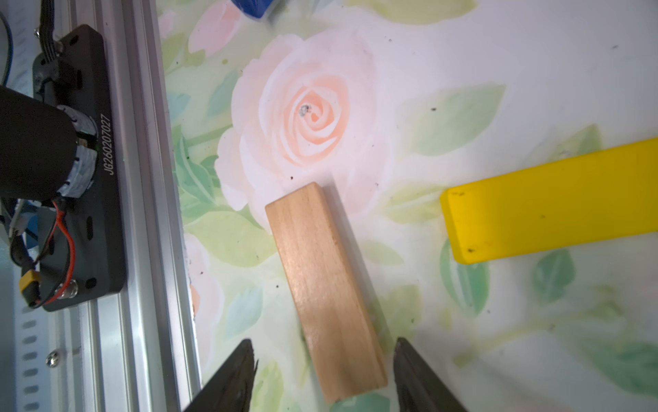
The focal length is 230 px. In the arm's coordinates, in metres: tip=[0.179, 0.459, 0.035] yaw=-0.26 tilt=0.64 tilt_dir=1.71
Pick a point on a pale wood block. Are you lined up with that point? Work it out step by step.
Pale wood block: at (324, 285)
Spot straight below the gripper: (328, 340)
Offset right in the picture ≈ -0.002 m
Offset up in the picture ≈ 0.022 m
Picture right, in the arm's axes = (cos(yaw), sin(yaw)) = (cos(-0.26), sin(-0.26)) = (0.966, -0.257)
Picture up, in the arm's axes = (-sin(yaw), cos(yaw)) = (0.257, 0.966)
Move = offset right × picture right + offset up × picture up = -0.002 × (0.966, -0.257) + 0.022 × (0.257, 0.966) = (0.004, 0.022) m
New position = tip + move = (0.179, 0.459) + (0.004, 0.022) = (0.183, 0.481) m
Distance to move = √(0.004² + 0.022²) = 0.022 m
Lined up (within 0.02 m)? 0.022 ≥ 0.02, so no
